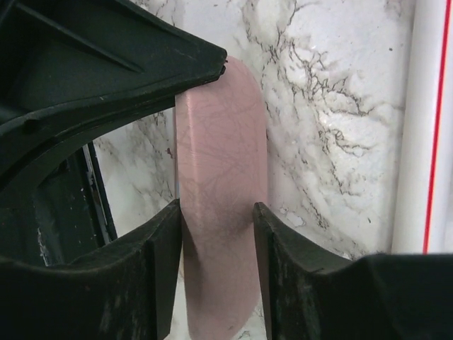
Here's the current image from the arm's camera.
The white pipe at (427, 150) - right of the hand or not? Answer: yes
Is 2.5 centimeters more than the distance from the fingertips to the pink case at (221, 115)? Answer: no
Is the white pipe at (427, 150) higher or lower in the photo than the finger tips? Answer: higher
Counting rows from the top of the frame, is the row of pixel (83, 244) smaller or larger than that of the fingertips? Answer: larger
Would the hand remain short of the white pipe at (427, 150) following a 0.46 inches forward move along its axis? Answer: yes
